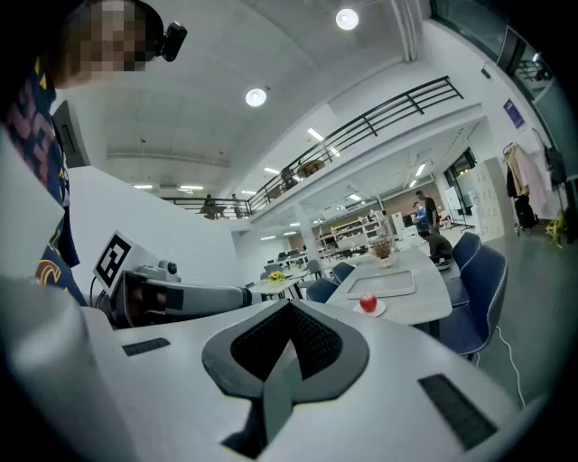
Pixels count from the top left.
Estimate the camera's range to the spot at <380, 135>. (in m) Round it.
2.2
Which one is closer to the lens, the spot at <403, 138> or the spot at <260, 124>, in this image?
spot at <403, 138>
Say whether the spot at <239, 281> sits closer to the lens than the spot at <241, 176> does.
Yes.
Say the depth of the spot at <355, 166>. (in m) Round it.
2.7
